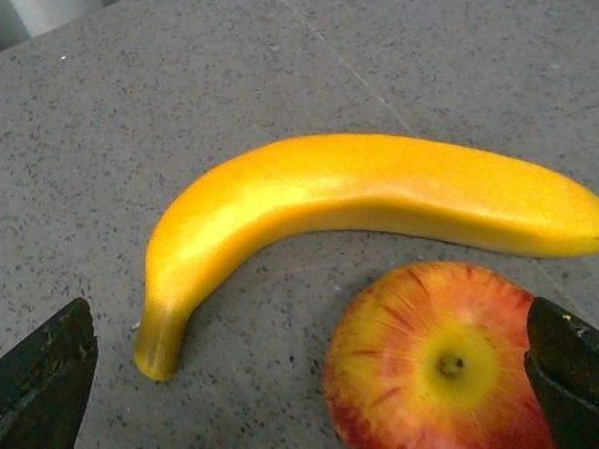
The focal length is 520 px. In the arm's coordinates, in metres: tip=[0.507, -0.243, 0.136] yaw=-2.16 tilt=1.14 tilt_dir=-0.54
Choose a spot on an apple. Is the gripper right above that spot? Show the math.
Apple: at (430, 397)
Where the gripper would land: (301, 422)
Gap right in the picture ≈ 0.033 m
Gap up in the picture ≈ -0.006 m (as if seen from straight overhead; perspective puts the point's pixel above the landing spot)
Picture right, in the arm's axes = (cos(yaw), sin(yaw)) = (cos(-2.16), sin(-2.16)) = (-0.556, -0.831)
Picture up, in the arm's axes = (-sin(yaw), cos(yaw)) = (0.831, -0.556)
Move = gap right × picture right + gap up × picture up = 0.033 × (-0.556, -0.831) + (-0.006) × (0.831, -0.556) = (-0.023, -0.024) m
Goal = tip + move = (0.507, -0.243) + (-0.023, -0.024) = (0.484, -0.267) m
Length of the move = √((-0.023)² + (-0.024)²) = 0.033 m
Lined up (within 0.02 m)? 0.033 ≥ 0.02, so no
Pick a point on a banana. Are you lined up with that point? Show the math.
Banana: at (338, 182)
Where the gripper would land: (301, 422)
Gap right in the picture ≈ 0.018 m
Gap up in the picture ≈ 0.079 m
Picture right, in the arm's axes = (cos(yaw), sin(yaw)) = (cos(-2.16), sin(-2.16)) = (-0.556, -0.831)
Picture up, in the arm's axes = (-sin(yaw), cos(yaw)) = (0.831, -0.556)
Move = gap right × picture right + gap up × picture up = 0.018 × (-0.556, -0.831) + 0.079 × (0.831, -0.556) = (0.056, -0.059) m
Goal = tip + move = (0.507, -0.243) + (0.056, -0.059) = (0.563, -0.302) m
Length of the move = √(0.056² + (-0.059)²) = 0.081 m
Lined up (within 0.02 m)? 0.081 ≥ 0.02, so no
